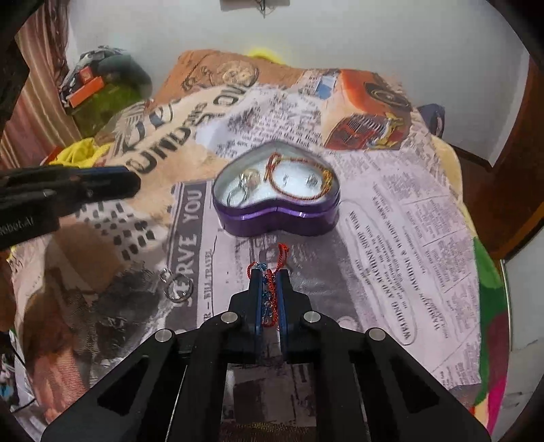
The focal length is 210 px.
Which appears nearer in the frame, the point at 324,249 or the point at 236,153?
the point at 324,249

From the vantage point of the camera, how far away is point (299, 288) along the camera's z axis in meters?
0.130

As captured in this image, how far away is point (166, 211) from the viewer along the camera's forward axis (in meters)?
0.185

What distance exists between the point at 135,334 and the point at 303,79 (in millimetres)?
707

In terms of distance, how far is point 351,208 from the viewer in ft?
0.564

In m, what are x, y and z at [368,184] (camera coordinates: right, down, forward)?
(0.102, -0.040, 0.186)

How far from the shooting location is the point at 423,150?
0.802 ft

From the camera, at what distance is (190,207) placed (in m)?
0.191

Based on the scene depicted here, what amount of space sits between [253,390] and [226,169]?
0.166 m

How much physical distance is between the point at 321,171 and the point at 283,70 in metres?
0.621

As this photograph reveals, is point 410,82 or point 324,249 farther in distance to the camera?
point 410,82

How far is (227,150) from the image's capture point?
0.774 ft

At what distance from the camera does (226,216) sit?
6.02 inches

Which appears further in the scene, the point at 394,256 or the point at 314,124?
the point at 314,124

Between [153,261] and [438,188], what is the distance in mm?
305

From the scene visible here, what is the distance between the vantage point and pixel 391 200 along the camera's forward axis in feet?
0.564

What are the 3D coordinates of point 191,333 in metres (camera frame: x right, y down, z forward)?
(-0.029, 0.042, 0.070)

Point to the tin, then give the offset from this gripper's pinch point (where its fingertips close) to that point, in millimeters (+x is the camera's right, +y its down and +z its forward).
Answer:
(279, 221), offset (10, -39, 29)

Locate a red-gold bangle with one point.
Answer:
(299,196)
